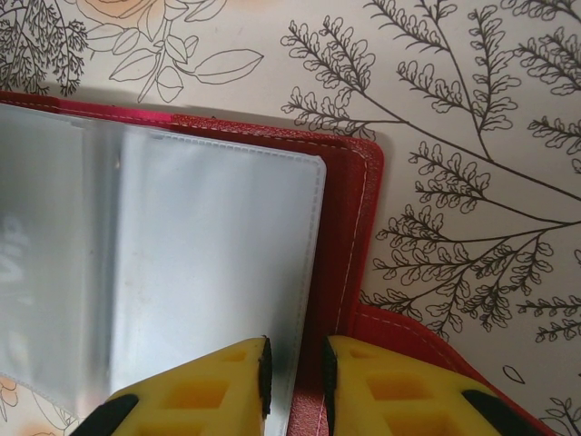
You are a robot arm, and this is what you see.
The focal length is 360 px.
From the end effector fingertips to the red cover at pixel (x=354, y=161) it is 52 millimeters.
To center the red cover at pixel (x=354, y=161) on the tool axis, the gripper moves 14 millimeters to the right and 48 millimeters up.
